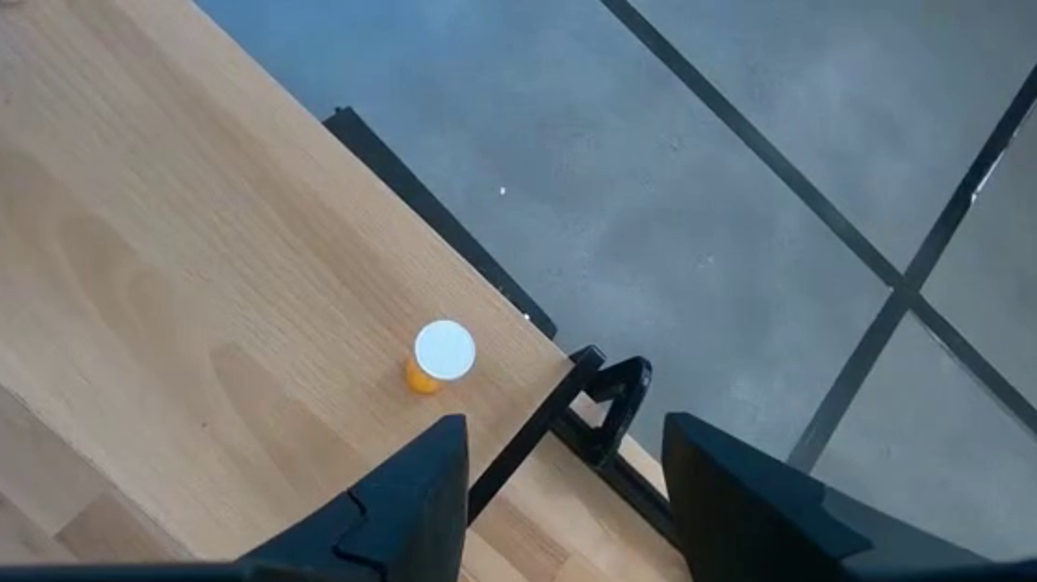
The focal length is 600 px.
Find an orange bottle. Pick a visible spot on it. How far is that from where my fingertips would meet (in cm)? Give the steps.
Where the fingertips would meet: pixel (576, 438), depth ≈ 10.9 cm
Orange bottle: pixel (436, 358), depth ≈ 25.8 cm
Forward = object depth - fingertip depth = 25.8 - 10.9 = 14.9 cm
Right of the fingertips ≈ -4.5 cm
Down from the fingertips ≈ -0.9 cm
Distance = √(forward² + right² + down²) = √(14.9² + (-4.5)² + (-0.9)²) = 15.6 cm
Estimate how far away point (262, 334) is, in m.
0.300
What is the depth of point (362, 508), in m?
0.070
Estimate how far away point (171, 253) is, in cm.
29.9
